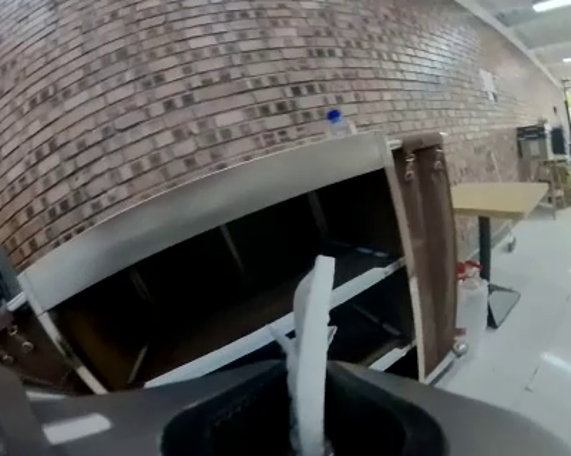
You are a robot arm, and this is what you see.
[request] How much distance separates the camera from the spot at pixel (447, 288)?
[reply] 58.6cm
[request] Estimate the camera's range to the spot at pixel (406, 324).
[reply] 54.4cm
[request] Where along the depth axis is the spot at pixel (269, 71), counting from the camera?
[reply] 83.9cm
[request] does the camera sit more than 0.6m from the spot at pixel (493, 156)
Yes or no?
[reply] Yes
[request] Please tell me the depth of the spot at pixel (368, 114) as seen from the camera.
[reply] 99.7cm
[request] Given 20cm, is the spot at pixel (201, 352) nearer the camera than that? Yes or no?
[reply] No
